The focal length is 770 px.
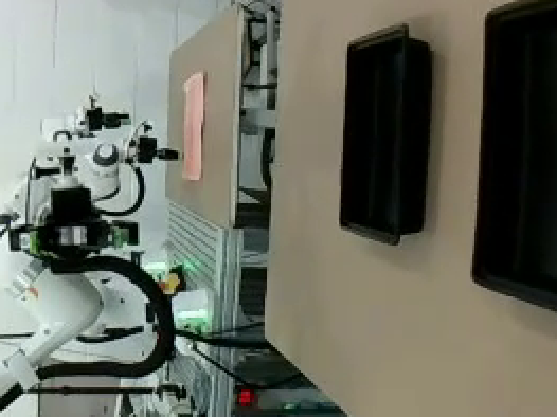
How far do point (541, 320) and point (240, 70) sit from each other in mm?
1596

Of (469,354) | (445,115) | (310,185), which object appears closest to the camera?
(469,354)

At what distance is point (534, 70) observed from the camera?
503 mm

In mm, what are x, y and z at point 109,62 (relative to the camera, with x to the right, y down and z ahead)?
(-764, -683, 3402)

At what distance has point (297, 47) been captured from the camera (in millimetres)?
1013

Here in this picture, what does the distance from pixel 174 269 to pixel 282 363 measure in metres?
0.56

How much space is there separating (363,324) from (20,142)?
279.4 centimetres

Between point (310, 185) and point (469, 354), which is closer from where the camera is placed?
point (469, 354)

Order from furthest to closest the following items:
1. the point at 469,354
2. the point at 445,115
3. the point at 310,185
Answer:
the point at 310,185
the point at 445,115
the point at 469,354

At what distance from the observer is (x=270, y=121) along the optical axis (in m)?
2.03

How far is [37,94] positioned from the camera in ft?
10.73

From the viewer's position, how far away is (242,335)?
79.73 inches

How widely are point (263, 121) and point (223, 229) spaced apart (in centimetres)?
31.5

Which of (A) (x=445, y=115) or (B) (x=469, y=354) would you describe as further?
(A) (x=445, y=115)

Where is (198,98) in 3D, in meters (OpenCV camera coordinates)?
(-0.252, -0.355, 2.414)

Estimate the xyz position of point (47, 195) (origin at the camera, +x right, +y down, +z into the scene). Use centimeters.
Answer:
(-29.2, -1.9, 93.7)

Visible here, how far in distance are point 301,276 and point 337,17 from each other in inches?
12.82

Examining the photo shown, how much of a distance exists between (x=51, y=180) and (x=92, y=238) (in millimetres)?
92

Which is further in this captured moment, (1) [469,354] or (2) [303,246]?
(2) [303,246]

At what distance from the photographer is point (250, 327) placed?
2.07 m

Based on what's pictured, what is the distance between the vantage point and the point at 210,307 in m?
2.10

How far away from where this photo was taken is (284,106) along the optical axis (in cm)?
106.5

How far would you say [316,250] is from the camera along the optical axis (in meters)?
0.92
